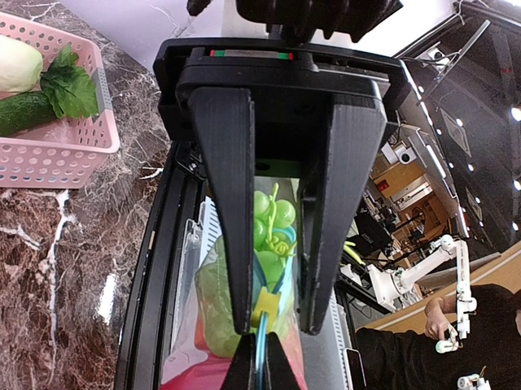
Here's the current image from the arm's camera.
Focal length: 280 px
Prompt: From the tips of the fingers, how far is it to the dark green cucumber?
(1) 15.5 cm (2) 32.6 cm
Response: 2

